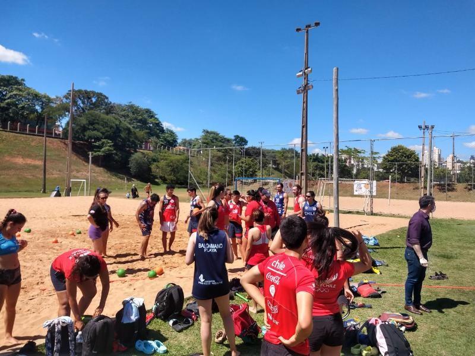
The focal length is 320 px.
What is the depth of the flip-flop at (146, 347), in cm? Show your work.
Opposite edges: (134, 345), (155, 349)
Real size ≈ 25.8 cm
Size in the image = √((155 - 134)² + (349 - 345)²) = 21 px
Distance from the camera = focal length × real size / size in the image = 320 × 25.8 / 21 = 393.1 cm
